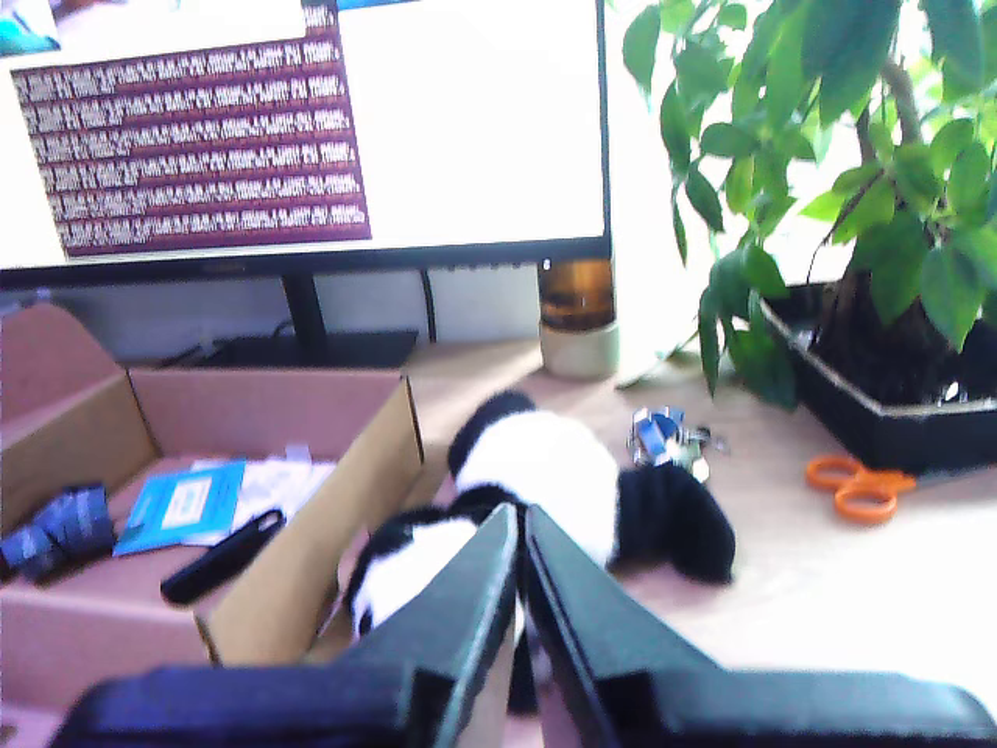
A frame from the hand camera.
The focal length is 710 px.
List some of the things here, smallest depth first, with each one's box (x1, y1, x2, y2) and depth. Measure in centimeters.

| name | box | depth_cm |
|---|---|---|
| panda plush toy | [343, 391, 735, 714] | 34.1 |
| black marker | [160, 510, 285, 605] | 37.1 |
| orange scissors | [805, 455, 918, 525] | 38.3 |
| blue packet | [114, 461, 245, 556] | 43.2 |
| bunch of keys | [628, 408, 729, 483] | 43.3 |
| open cardboard box | [0, 304, 424, 745] | 43.4 |
| green potted plant | [623, 0, 997, 446] | 47.9 |
| computer monitor | [0, 0, 611, 327] | 48.5 |

